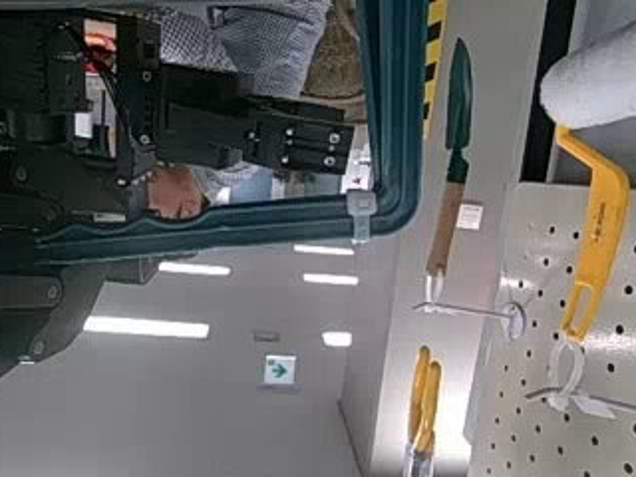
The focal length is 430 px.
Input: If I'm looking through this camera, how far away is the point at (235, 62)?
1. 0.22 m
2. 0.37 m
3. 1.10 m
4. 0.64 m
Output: 3
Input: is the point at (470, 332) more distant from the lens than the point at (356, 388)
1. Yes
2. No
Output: 2
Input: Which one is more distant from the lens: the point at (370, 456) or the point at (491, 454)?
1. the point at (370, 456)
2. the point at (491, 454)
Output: 1
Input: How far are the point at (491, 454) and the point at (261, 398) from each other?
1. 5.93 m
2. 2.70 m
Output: 2
